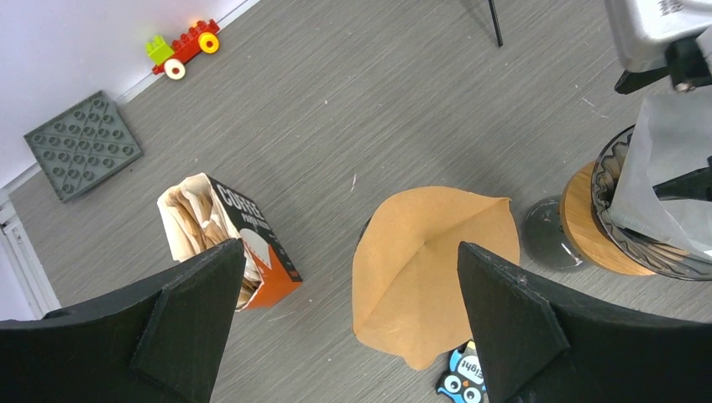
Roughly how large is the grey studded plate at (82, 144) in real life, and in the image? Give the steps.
Real size ≈ 13.1 cm
Edge pixels: (43, 170), (124, 122)
Size in the image = √((124 - 43)² + (170 - 122)²) = 94 px
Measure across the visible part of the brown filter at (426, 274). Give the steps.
Real size ≈ 10.9 cm
Edge pixels: (388, 353), (468, 191)
Size in the image = √((468 - 388)² + (353 - 191)²) = 181 px
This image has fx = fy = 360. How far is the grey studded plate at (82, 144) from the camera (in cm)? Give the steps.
Distance from the camera = focal length · real size / size in the image = 360 · 13.1 / 94 = 50.2 cm
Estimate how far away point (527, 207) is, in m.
0.438
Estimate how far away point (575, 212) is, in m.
0.294
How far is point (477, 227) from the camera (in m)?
0.232
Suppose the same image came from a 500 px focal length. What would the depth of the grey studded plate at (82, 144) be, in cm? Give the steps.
Distance from the camera = focal length · real size / size in the image = 500 · 13.1 / 94 = 69.7 cm
